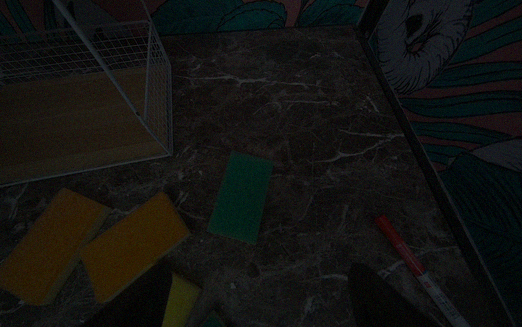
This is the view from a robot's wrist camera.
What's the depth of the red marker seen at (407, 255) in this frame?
241 mm
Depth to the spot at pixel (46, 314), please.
213 mm
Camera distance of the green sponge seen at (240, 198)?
260 mm
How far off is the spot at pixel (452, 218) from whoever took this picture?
306 mm
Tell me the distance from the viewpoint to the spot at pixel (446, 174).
342 mm
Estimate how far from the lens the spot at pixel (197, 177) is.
290 mm
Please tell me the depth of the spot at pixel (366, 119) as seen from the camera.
346 mm
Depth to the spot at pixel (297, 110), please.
349 mm
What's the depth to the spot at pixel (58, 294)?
222 mm
